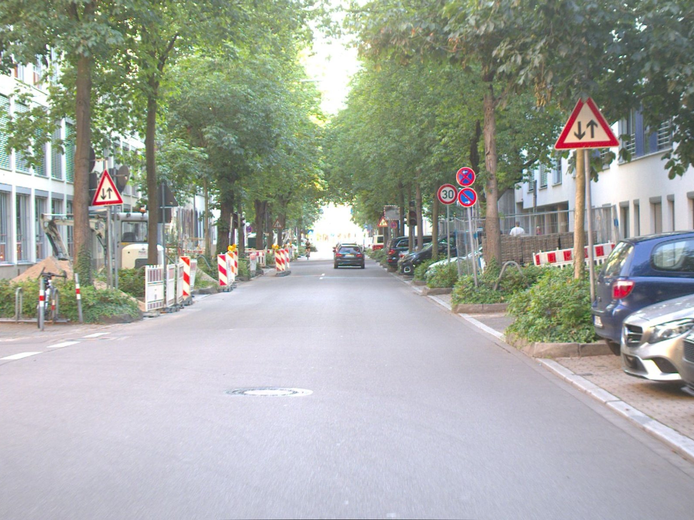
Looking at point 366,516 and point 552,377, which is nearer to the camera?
point 366,516

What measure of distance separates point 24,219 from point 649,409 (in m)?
39.8

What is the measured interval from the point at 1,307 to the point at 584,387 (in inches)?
504

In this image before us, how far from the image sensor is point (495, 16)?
19120mm

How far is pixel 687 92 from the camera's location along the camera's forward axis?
1794 centimetres

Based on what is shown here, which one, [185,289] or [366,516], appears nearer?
[366,516]

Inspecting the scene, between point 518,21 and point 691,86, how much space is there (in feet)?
7.57

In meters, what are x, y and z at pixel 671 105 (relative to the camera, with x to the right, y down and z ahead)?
(4.74, -2.24, 21.76)

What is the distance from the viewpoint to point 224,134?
53726mm

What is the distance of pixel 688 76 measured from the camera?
17.9m

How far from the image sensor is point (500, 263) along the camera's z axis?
3818 cm

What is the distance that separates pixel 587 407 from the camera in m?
13.5

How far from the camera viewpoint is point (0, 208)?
4740 cm

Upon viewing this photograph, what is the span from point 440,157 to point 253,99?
9275 mm

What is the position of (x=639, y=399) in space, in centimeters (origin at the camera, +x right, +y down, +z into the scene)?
(276, 131, 1403)

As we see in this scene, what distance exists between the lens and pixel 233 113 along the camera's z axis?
56.3 m

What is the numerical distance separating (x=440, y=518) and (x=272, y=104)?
155 feet

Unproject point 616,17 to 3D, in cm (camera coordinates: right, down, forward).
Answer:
(329, -294, 1815)

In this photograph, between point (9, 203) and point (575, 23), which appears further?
point (9, 203)

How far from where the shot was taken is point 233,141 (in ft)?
176

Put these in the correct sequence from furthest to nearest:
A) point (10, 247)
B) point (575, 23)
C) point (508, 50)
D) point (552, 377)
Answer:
point (10, 247), point (508, 50), point (575, 23), point (552, 377)

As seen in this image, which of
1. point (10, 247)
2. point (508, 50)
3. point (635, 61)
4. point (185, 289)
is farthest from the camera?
point (10, 247)

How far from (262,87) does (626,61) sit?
1359 inches
